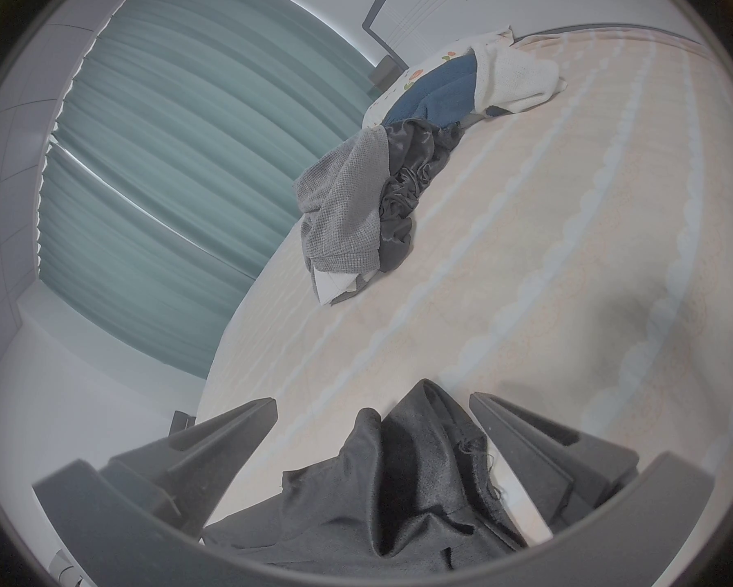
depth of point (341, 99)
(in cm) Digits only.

106

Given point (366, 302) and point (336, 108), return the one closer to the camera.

point (366, 302)

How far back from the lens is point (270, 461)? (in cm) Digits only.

22

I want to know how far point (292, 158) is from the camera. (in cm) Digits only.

119

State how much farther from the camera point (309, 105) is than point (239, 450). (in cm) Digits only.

97

